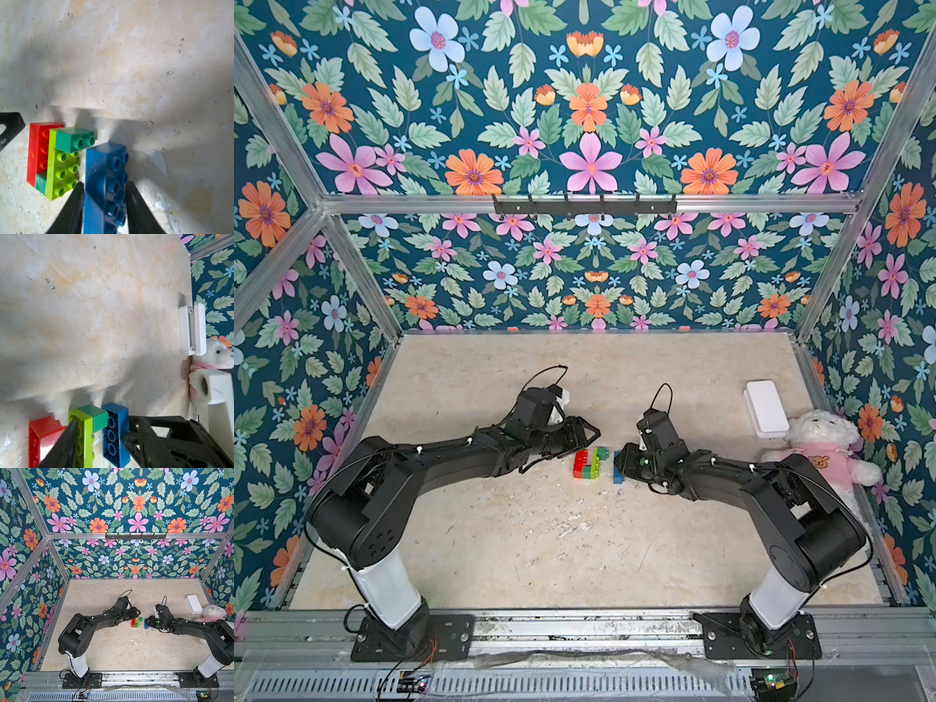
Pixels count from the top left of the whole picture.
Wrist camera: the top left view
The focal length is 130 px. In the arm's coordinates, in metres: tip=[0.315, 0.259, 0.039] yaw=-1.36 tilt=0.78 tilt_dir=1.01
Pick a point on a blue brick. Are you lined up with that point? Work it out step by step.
Blue brick: at (104, 166)
Spot straight below the gripper: (101, 188)
Gap right in the image ≈ 0.008 m
Gap up in the image ≈ 0.019 m
Image right, in the arm's axes = (cos(yaw), sin(yaw)) = (cos(-1.36), sin(-1.36)) = (0.209, -0.978)
Image up, in the arm's axes = (-sin(yaw), cos(yaw)) = (0.978, 0.209)
Move = gap right × image right + gap up × image up = 0.008 × (0.209, -0.978) + 0.019 × (0.978, 0.209) = (0.020, -0.004) m
Goal = tip + move = (0.315, 0.259) + (0.020, -0.004) = (0.335, 0.255) m
Distance to move = √(0.020² + (-0.004)²) = 0.02040 m
Lined up (within 0.02 m)? 0.02040 ≥ 0.02, so no
